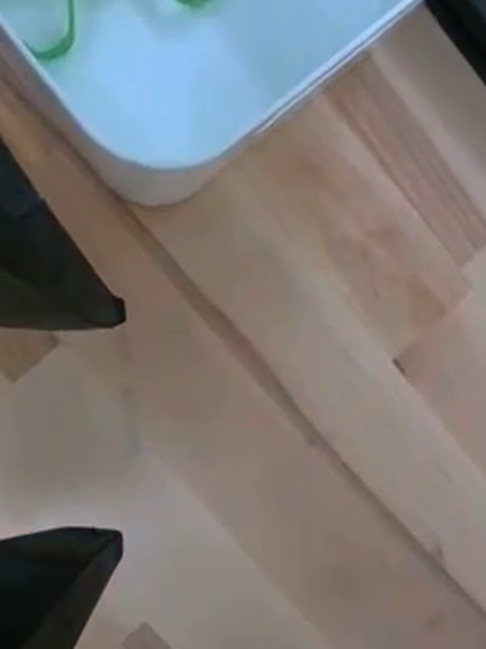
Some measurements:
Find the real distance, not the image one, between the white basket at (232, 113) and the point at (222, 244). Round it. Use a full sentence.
The white basket at (232, 113) and the point at (222, 244) sit about 5 cm from each other.
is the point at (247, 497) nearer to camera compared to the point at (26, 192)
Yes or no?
No.
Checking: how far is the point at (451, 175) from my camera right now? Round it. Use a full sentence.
The range from the camera to the point at (451, 175) is 25 cm.
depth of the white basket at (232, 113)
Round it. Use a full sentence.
The distance from the camera to the white basket at (232, 113) comes out to 23 cm.
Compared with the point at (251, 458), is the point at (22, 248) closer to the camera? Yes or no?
Yes.
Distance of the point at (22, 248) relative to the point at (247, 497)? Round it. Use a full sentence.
The point at (22, 248) lies at a distance from the point at (247, 497) of about 18 cm.
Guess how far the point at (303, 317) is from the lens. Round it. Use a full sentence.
Seen from the camera, the point at (303, 317) lies at a depth of 24 cm.
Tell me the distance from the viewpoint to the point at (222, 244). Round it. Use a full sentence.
The camera sees the point at (222, 244) at a depth of 24 cm.
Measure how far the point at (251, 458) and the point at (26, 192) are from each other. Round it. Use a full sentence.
The vector from the point at (251, 458) to the point at (26, 192) has a length of 18 cm.
